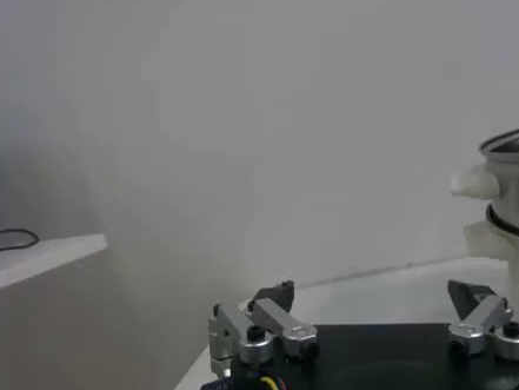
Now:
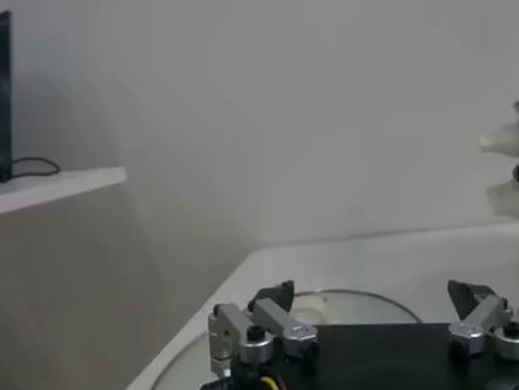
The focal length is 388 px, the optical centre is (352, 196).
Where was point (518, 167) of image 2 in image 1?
[490, 206]
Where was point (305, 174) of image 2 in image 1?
[289, 220]
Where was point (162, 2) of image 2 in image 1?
[137, 65]
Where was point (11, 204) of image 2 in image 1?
out of view
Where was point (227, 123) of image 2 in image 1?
[208, 175]
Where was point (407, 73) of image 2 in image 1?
[380, 115]
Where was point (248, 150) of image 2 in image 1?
[231, 200]
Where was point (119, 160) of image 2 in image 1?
[101, 220]
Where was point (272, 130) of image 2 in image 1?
[253, 179]
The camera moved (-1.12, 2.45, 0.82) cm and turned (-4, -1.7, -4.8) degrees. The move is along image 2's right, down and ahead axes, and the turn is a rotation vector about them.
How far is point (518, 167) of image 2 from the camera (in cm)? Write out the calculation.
In image 1: (490, 206)
Lens distortion: small
With the camera's turn undone = (490, 206) rotated by (4, 1.7, 4.8) degrees = (503, 191)
Shift in y = 191 − 167 = 24 px
Pixels from centre = 191 − 196 = -5 px
Depth = (focal length × move down − pixels from centre × move ahead) / shift = (388 × 2.45 − (-5) × 0.82) / 24 = (950.6 − (-4.1)) / 24 = 954.7 / 24 = 39.8 cm
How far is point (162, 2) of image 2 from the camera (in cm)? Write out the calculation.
In image 1: (137, 65)
Lens distortion: small
With the camera's turn undone = (137, 65) rotated by (4, 1.7, 4.8) degrees = (159, 19)
Shift in y = 19 − 2 = 17 px
Pixels from centre = 19 − 196 = -177 px
Depth = (focal length × move down − pixels from centre × move ahead) / shift = (388 × 2.45 − (-177) × 0.82) / 17 = (950.6 − (-145.14)) / 17 = 1095.74 / 17 = 64.5 cm
